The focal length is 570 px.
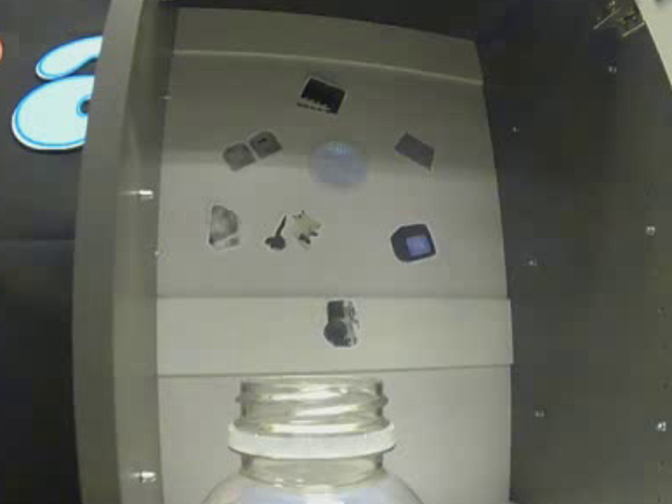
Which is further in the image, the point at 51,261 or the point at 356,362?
the point at 51,261

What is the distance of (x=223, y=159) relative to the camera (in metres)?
0.535

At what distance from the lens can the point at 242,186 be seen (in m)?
0.530

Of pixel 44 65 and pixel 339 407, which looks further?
pixel 44 65

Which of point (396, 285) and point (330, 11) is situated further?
point (330, 11)

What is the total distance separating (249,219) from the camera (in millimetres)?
520

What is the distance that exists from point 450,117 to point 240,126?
0.787 ft

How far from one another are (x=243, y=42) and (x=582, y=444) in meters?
0.573

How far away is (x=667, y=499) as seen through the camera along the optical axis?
30.6 centimetres

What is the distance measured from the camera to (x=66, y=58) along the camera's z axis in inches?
29.05

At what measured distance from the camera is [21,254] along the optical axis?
23.78 inches

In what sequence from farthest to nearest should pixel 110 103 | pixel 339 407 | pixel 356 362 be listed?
pixel 356 362
pixel 110 103
pixel 339 407

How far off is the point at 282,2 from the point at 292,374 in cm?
46.5

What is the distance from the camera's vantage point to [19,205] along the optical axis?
631mm

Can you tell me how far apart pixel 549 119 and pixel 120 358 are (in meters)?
0.475

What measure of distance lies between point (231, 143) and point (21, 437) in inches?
17.71

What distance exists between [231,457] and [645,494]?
0.342 meters

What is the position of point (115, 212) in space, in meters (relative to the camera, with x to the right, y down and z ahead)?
(-0.080, -0.018, 0.192)

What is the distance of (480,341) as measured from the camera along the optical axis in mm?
528

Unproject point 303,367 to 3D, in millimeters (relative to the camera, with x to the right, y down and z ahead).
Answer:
(-28, 114, 472)

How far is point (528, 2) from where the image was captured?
0.534 m

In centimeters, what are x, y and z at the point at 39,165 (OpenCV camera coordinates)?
(-38.9, -14.5, 65.9)

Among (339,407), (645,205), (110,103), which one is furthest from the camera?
(645,205)
